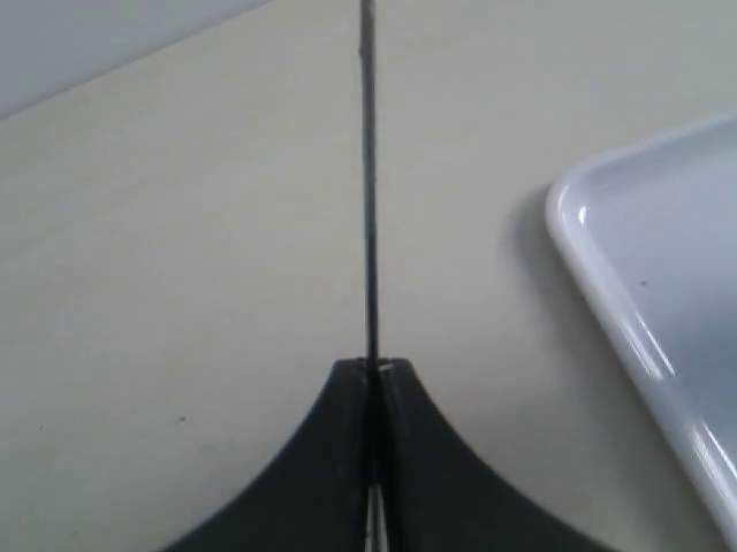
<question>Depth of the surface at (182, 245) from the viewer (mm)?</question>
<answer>282</answer>
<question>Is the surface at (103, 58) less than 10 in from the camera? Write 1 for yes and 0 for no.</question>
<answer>0</answer>
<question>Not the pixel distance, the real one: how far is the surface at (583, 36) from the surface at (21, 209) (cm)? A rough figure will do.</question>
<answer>32</answer>
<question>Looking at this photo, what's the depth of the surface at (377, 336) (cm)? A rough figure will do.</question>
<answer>24</answer>
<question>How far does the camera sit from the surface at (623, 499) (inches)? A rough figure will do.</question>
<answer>8</answer>
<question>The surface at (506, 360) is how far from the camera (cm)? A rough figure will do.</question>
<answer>23</answer>
